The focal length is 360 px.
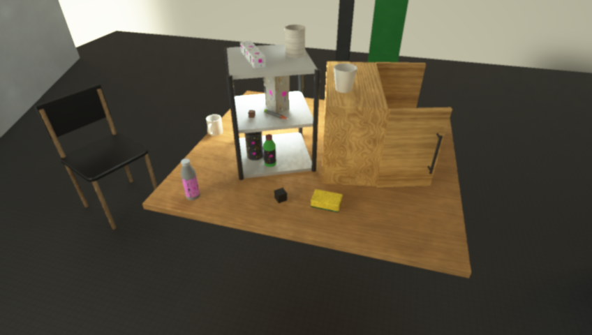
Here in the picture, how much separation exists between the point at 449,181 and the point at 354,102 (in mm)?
539

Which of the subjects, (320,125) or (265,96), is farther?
(320,125)

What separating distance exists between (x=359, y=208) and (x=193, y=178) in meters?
0.624

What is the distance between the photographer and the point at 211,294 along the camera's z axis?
210.5cm

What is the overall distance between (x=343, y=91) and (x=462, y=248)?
2.233ft

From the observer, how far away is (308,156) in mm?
1570

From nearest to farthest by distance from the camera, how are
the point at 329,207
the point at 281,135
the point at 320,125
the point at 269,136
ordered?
1. the point at 329,207
2. the point at 269,136
3. the point at 281,135
4. the point at 320,125

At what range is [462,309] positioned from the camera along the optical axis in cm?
202.5

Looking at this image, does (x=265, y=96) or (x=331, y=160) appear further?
(x=265, y=96)

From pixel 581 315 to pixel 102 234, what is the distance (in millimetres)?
3019

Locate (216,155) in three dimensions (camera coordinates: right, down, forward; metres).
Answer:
(-0.360, -0.055, 1.604)

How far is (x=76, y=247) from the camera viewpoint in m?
2.393

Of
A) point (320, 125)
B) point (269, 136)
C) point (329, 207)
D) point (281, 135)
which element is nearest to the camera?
point (329, 207)

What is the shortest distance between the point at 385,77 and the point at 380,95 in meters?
0.352

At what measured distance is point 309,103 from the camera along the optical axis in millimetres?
2019

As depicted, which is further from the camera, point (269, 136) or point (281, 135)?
point (281, 135)

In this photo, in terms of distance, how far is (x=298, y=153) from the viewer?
5.208 feet

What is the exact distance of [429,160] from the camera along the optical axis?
4.433 ft

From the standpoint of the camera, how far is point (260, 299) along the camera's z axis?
2075mm

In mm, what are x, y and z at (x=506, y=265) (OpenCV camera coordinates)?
(1343, 626, 2271)

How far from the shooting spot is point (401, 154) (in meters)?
1.327

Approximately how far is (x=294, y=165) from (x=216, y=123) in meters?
0.465

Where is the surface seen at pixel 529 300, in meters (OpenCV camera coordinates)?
(1.358, 0.774, 2.071)
